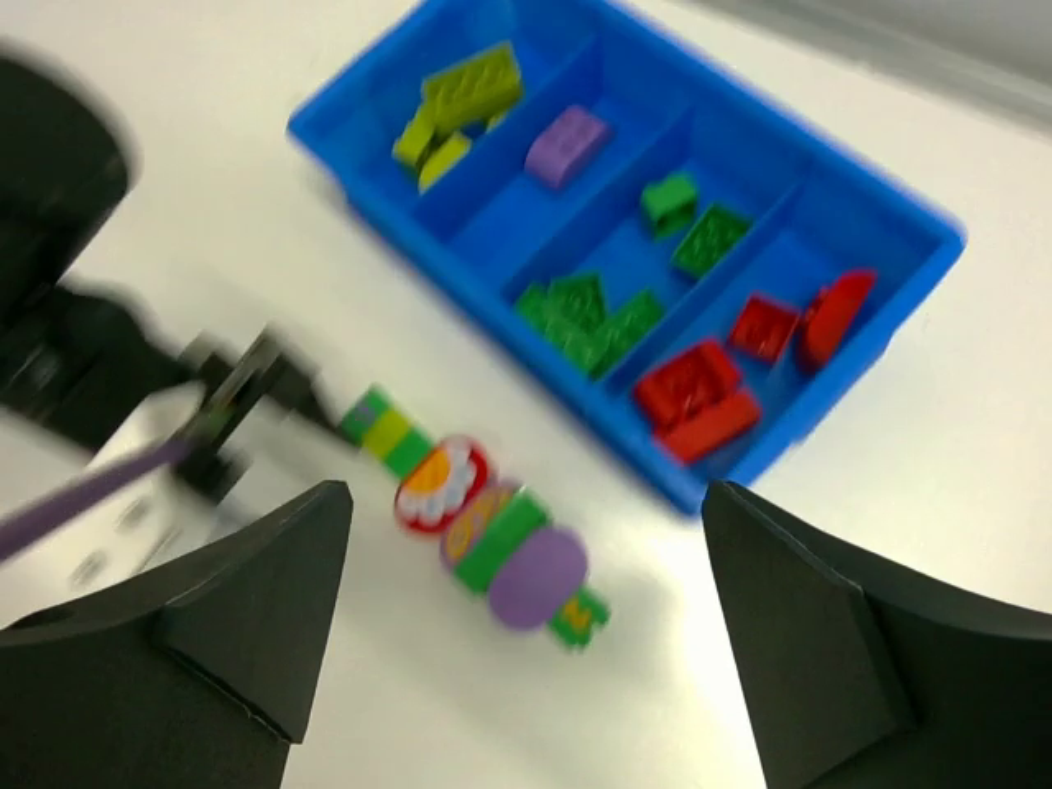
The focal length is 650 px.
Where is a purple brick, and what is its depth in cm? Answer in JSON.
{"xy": [564, 148], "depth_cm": 43.3}
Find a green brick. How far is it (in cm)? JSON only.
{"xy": [523, 516], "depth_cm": 35.6}
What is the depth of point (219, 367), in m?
0.25
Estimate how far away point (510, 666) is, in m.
0.37
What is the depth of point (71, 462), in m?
0.44
